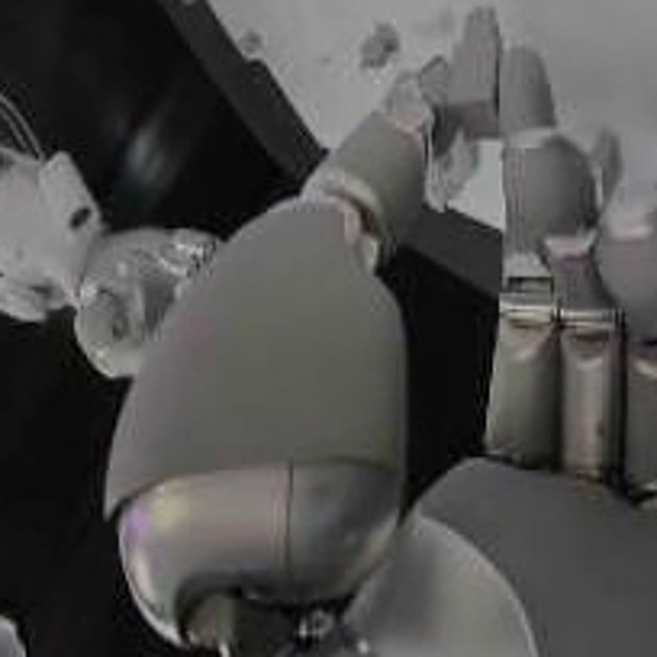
| depth reading for the spot at pixel x=288, y=66 | 0.318 metres |
| Euclidean the spot at pixel x=616, y=24–the spot at pixel x=623, y=82 | 0.019 metres |
| sensor-to-spot at pixel x=623, y=82 distance | 0.107 metres |
